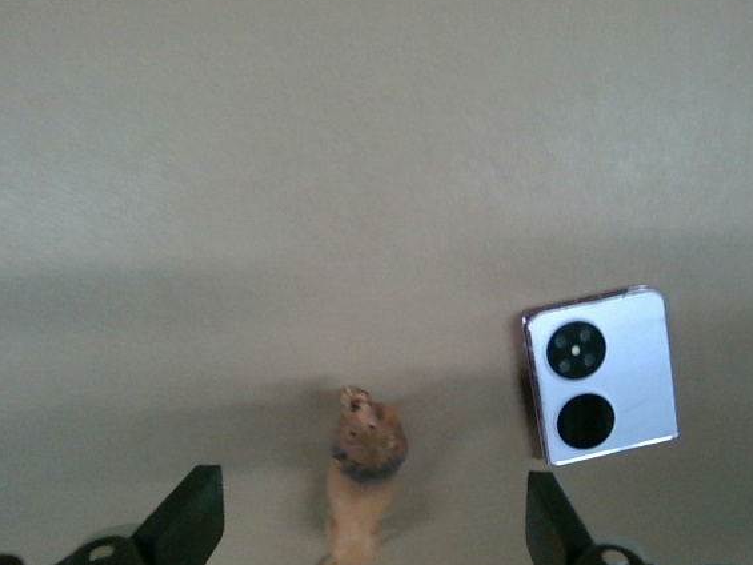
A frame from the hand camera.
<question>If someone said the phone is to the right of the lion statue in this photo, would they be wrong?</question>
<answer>no</answer>
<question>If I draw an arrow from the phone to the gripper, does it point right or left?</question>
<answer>left</answer>
